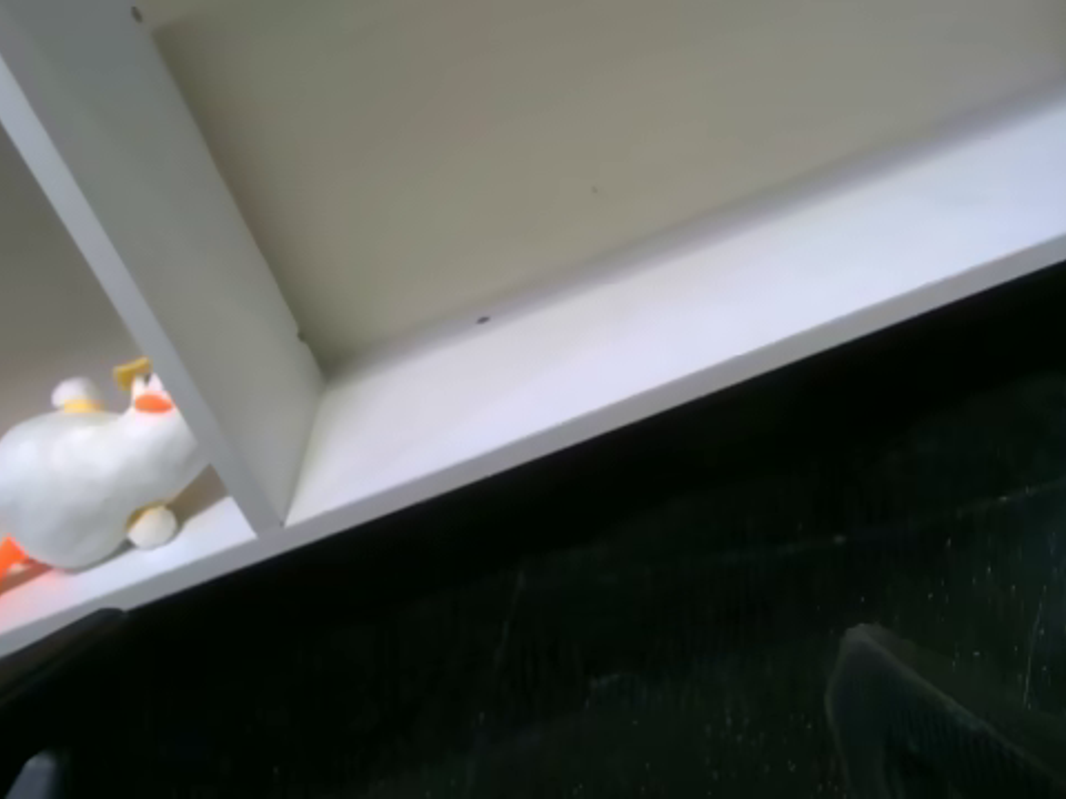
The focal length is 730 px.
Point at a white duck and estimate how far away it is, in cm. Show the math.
Pixel: (87, 464)
Edges: (24, 423), (77, 566)
Span in pixels = √((77 - 24)² + (566 - 423)²) = 153 px
True span ≈ 7.4 cm
Depth = focal length × true span / span in pixels = 730 × 7.4 / 153 = 35.3 cm
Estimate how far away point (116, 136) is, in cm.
30.2
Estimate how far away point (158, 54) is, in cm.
39.5
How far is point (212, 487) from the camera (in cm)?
37.7
